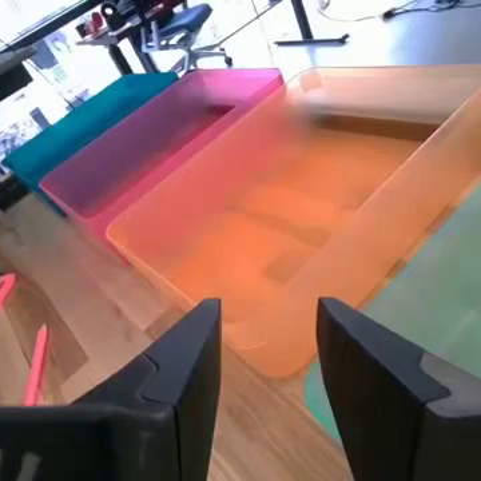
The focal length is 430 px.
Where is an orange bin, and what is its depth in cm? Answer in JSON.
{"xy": [282, 222], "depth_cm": 37.0}
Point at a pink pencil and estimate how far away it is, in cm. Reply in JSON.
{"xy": [39, 358], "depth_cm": 36.5}
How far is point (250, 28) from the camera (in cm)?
348.1
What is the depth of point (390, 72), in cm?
34.7
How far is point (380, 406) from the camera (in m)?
0.071
